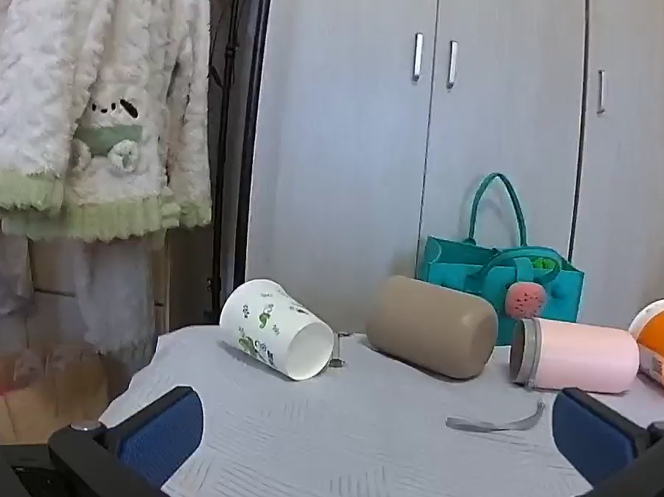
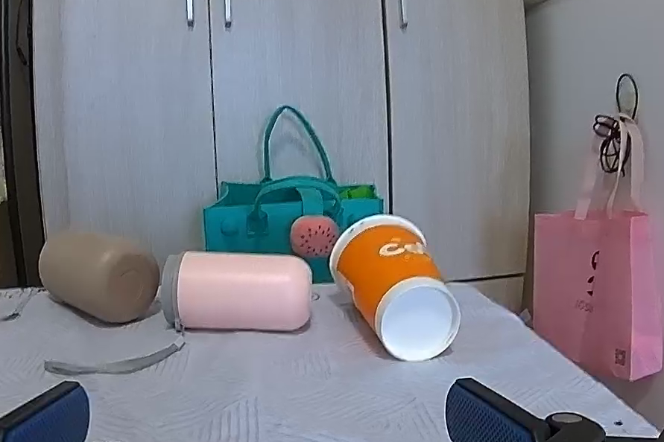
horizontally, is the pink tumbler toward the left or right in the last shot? left
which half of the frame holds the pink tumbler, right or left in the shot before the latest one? right
